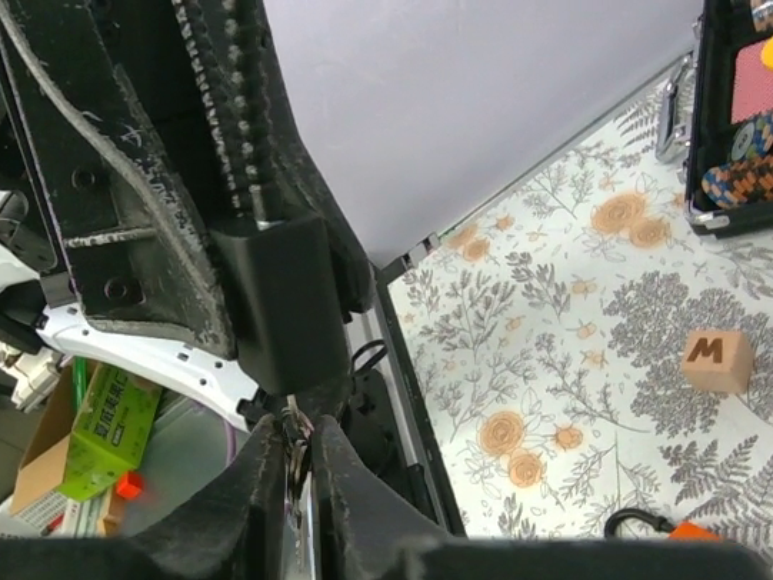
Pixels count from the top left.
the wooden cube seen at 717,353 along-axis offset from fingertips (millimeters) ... 161
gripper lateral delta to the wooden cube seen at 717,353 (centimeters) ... right: 25.9
